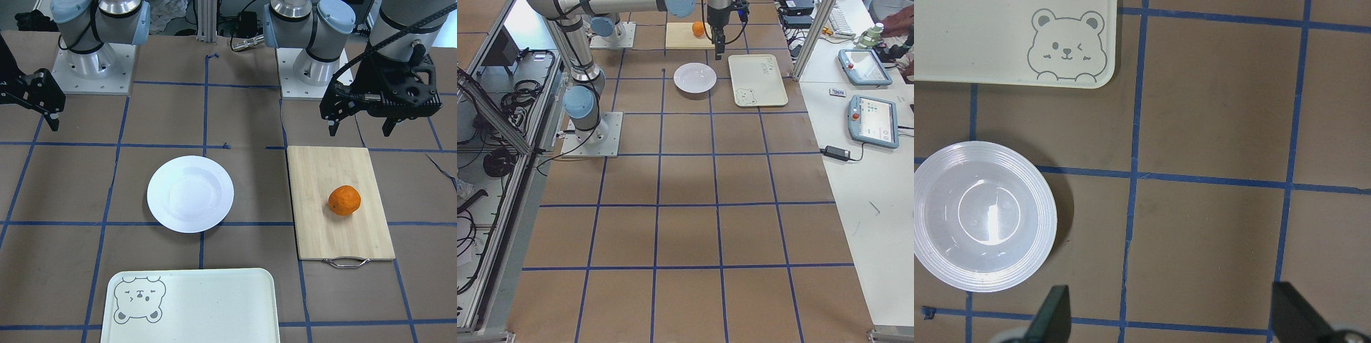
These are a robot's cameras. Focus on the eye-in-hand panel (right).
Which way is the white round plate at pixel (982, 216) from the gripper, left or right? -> left
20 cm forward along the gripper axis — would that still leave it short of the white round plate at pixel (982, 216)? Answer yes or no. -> Yes
